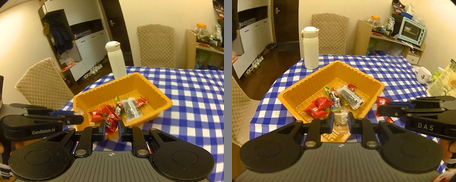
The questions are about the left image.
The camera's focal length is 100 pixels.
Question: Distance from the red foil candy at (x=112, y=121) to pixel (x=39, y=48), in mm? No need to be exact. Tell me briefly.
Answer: That's roughly 2240 millimetres.

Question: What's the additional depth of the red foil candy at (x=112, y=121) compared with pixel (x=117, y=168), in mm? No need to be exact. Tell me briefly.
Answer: Depth difference is 95 millimetres.

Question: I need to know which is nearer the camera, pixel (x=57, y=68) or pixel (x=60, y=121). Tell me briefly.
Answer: Pixel (x=60, y=121) is closer to the camera.

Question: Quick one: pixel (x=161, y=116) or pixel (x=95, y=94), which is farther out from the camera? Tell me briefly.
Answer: Farther: pixel (x=95, y=94)

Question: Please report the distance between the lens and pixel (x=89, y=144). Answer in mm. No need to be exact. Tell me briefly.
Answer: Approximately 66 millimetres.

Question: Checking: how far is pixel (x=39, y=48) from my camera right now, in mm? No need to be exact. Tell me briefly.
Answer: About 1546 millimetres.

